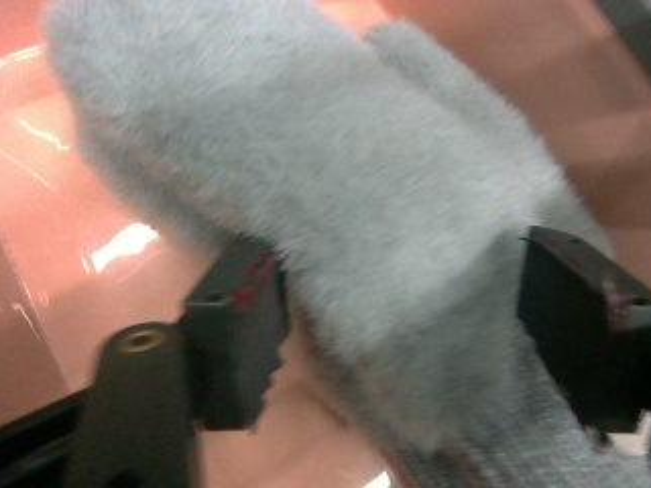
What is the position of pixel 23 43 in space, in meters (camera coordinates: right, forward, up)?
(-0.107, 0.167, 0.072)

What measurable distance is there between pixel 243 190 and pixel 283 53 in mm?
43

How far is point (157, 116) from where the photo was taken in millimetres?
110

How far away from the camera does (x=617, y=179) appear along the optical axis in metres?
0.127

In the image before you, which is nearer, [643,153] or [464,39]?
[643,153]

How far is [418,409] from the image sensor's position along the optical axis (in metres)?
0.105

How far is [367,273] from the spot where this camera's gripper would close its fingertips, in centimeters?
2.4

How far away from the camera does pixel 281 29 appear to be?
0.402 ft

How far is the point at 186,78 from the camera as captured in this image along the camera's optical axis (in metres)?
0.115

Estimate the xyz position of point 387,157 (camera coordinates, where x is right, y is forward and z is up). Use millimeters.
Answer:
(16, 112, 22)

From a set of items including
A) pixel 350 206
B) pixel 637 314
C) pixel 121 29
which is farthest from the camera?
pixel 121 29

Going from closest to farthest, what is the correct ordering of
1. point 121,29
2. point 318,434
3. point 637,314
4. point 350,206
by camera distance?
point 637,314 → point 350,206 → point 121,29 → point 318,434

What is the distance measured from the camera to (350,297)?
8.9 cm

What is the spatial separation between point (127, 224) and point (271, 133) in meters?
0.078

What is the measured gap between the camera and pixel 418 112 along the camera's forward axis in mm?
119

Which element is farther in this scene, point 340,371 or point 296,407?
point 296,407

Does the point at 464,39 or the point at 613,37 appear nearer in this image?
the point at 613,37

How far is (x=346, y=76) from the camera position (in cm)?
12.2

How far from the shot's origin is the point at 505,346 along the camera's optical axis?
0.306ft

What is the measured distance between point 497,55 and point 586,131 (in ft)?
0.137

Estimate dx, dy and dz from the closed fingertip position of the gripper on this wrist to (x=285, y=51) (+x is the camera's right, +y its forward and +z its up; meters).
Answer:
(-0.030, 0.009, 0.060)

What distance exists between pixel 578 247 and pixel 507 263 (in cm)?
1.6

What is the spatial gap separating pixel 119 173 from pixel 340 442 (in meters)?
0.108

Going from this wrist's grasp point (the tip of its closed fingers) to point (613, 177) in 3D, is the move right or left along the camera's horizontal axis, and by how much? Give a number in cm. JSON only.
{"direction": "right", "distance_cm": 6.8}

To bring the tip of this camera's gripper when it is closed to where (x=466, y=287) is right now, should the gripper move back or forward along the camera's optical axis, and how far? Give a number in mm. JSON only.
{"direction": "back", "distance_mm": 21}

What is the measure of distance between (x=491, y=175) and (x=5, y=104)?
16.9 centimetres

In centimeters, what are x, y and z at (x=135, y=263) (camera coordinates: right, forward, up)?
(-6.5, 15.9, -0.7)
